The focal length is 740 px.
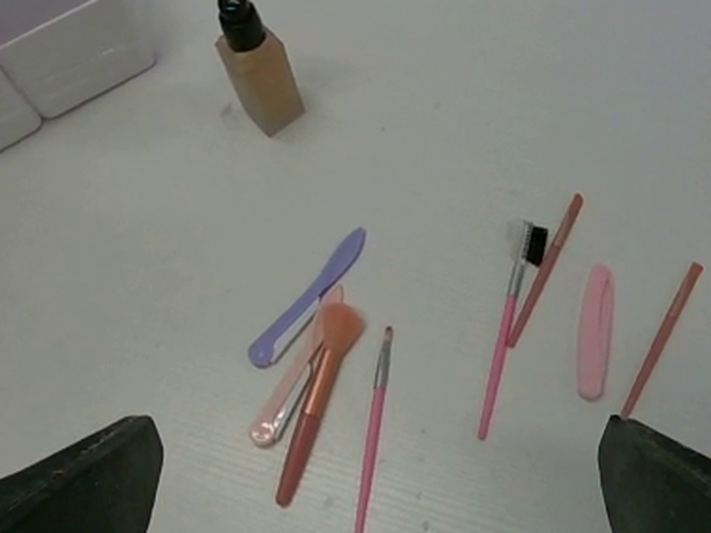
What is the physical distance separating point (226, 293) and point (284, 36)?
20.2 centimetres

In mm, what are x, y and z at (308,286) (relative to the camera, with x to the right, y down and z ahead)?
(-28, 12, 444)

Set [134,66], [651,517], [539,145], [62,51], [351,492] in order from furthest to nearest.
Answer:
[134,66] → [62,51] → [539,145] → [351,492] → [651,517]

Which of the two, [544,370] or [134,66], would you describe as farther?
[134,66]

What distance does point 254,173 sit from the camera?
49.0 centimetres

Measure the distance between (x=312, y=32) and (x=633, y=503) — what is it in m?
0.470

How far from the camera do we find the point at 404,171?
0.474 metres

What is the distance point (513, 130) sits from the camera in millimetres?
475

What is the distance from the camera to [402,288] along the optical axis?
1.433ft

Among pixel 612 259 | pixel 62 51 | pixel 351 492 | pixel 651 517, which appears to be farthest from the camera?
pixel 62 51

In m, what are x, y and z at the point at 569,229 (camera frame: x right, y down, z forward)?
(0.126, -0.021, 0.436)

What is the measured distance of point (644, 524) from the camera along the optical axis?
0.387 feet

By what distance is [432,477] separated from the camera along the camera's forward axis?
1.258 ft

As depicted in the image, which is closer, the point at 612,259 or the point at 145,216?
the point at 612,259

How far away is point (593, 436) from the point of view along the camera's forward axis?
0.381 m

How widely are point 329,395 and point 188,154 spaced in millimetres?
199

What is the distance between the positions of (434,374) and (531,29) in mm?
254

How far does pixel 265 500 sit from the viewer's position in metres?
0.392

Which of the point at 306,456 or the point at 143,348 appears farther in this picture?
the point at 143,348

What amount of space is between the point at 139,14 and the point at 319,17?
140 millimetres

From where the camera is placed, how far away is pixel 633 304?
0.410m

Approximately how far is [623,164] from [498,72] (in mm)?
106

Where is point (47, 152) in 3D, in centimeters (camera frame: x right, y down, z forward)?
(-21.4, -7.8, 52.5)
